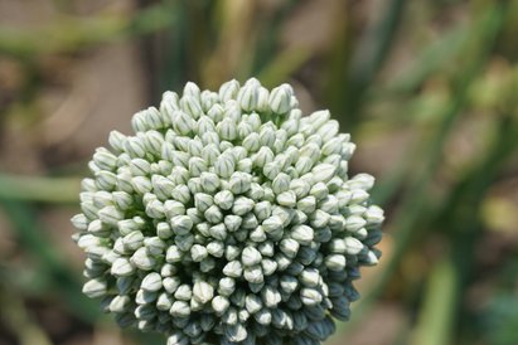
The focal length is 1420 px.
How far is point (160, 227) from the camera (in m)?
0.282
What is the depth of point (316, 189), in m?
0.286
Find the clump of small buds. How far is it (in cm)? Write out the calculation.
Position in the image: (228, 227)
Endpoints: (82, 209), (377, 242)
Apparent size = √((377 - 82)² + (242 - 209)²) = 297 px
True size ≈ 6.0 cm
Distance from the camera = focal length × true size / apparent size = 1420 × 6.0 / 297 = 28.7 cm
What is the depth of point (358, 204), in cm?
29.5
